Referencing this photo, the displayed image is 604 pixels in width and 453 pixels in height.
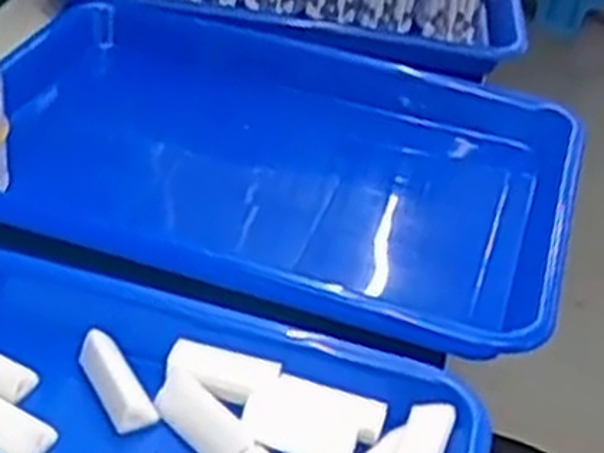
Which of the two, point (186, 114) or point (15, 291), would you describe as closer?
point (15, 291)

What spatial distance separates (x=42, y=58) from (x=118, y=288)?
29.4 cm

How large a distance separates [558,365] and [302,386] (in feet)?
4.944

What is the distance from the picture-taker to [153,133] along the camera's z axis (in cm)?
73.7

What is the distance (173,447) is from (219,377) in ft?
0.116

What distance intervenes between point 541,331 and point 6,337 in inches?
9.15

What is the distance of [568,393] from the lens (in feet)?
6.251

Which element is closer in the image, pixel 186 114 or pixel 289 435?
pixel 289 435

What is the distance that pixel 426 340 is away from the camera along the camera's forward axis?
484 mm

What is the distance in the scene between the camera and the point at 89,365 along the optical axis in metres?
0.441

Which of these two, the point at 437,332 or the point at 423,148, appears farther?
the point at 423,148

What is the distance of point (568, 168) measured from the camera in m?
0.671

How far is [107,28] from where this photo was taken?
0.714 metres

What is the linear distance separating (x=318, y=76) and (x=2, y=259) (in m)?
0.289

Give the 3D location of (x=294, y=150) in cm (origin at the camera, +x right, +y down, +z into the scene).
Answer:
(-0.6, -5.1, 71.8)

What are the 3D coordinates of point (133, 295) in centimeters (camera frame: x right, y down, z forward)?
(-7.3, 3.0, 46.4)

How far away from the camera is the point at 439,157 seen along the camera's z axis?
69.5cm

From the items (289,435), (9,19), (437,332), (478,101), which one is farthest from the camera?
(9,19)

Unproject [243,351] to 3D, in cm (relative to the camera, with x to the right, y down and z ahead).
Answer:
(-2.5, 5.3, 45.9)

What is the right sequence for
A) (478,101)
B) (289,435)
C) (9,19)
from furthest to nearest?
1. (9,19)
2. (478,101)
3. (289,435)

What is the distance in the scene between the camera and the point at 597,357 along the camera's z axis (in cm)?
191.0

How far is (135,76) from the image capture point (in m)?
0.723

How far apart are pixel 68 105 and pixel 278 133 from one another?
0.144m
